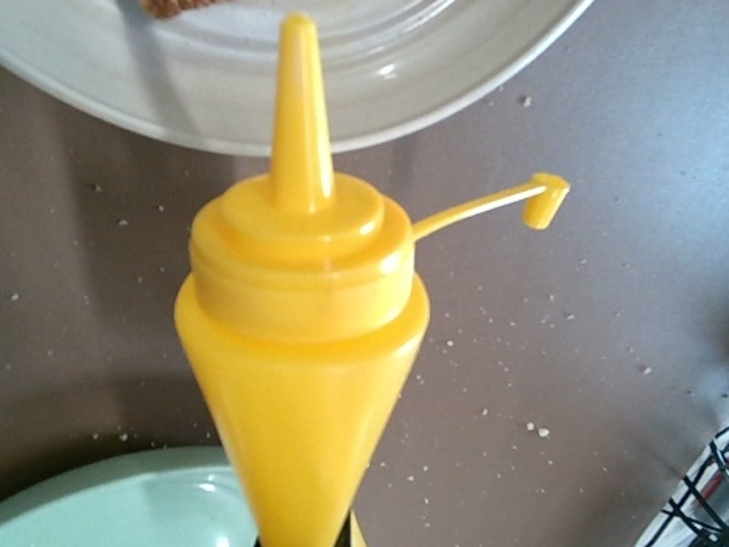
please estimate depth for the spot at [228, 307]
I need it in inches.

about 4 inches

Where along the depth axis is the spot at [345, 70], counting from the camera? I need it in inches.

about 7 inches

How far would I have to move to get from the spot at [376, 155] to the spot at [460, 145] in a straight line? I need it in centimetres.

about 3 centimetres

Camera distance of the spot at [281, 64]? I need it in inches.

about 4 inches

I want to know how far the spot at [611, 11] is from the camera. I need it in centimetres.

about 21 centimetres

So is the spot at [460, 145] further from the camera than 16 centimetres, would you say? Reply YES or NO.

YES

